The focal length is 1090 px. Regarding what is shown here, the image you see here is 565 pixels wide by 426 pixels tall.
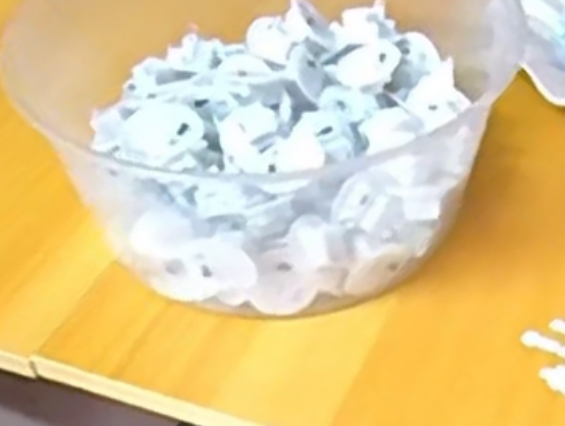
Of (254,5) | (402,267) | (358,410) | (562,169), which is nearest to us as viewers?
(358,410)

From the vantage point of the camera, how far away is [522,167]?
0.553m

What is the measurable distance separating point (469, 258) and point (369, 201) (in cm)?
6.0

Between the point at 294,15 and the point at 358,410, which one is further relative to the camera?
the point at 294,15

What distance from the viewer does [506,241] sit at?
0.520 m

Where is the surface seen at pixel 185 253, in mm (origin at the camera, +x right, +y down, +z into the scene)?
(-42, 17, 475)

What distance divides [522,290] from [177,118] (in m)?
0.181

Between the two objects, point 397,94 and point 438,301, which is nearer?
point 438,301

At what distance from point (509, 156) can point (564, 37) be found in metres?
0.124

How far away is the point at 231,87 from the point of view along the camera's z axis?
1.744 feet

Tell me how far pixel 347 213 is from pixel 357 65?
0.106m

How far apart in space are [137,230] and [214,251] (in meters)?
0.039

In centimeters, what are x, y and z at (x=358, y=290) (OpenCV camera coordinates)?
(3.4, 3.5, 48.8)

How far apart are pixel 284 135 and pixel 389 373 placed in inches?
4.76

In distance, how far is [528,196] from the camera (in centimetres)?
54.2

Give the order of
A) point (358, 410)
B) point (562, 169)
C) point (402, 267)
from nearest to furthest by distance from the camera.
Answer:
1. point (358, 410)
2. point (402, 267)
3. point (562, 169)

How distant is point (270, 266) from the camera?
480 millimetres

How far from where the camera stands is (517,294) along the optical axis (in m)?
0.496

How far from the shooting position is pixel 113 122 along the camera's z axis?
21.58 inches

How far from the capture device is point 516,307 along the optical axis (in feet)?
1.607

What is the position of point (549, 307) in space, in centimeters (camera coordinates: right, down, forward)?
(12.2, 4.3, 49.0)

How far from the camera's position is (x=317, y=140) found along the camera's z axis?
0.500 m

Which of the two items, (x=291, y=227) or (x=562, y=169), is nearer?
(x=291, y=227)
